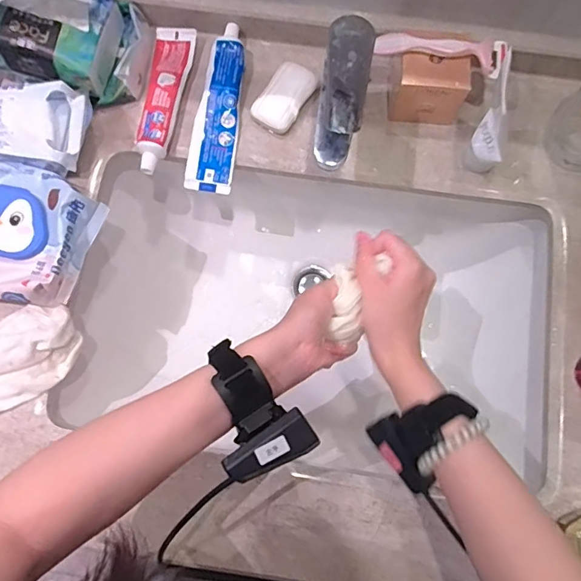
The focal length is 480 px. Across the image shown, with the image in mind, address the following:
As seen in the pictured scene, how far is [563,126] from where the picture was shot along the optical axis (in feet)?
1.813

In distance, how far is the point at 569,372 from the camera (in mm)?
494

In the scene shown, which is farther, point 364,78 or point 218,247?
point 218,247

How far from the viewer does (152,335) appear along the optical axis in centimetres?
62.4

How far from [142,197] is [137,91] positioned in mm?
135

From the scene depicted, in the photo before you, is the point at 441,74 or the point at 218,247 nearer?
the point at 441,74

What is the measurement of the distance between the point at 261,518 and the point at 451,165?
42.5 centimetres

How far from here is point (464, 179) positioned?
0.539 metres

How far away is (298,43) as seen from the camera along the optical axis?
0.569 metres

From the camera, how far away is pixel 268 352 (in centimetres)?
36.1

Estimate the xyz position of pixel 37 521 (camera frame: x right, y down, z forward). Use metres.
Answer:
(-0.151, 0.138, 0.283)

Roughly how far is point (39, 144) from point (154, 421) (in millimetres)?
337

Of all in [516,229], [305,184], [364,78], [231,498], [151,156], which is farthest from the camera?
[305,184]

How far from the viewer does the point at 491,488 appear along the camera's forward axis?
0.327m

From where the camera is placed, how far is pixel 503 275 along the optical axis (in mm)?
608

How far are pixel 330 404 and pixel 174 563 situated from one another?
25.9cm

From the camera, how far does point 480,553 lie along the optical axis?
0.312m

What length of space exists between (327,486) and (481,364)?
269mm

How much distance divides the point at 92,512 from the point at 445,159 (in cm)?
48.1

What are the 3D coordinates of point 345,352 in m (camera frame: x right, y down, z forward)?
(0.049, 0.055, 0.422)

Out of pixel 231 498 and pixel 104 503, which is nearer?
pixel 104 503

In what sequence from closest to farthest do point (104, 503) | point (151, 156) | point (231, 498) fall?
point (104, 503) < point (231, 498) < point (151, 156)

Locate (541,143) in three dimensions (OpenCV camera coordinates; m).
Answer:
(0.286, -0.168, 0.543)
